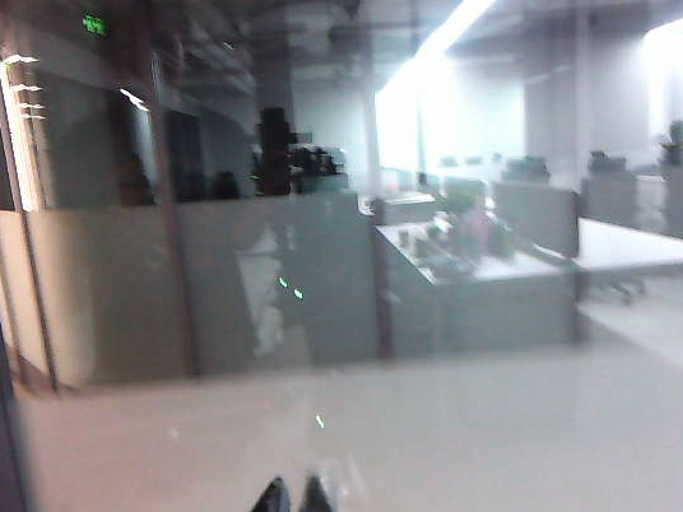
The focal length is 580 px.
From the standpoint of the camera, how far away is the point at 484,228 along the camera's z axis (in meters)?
1.003

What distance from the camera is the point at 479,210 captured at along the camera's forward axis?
1.004 m

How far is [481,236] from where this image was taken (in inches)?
39.51

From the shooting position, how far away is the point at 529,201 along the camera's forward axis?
1004 mm
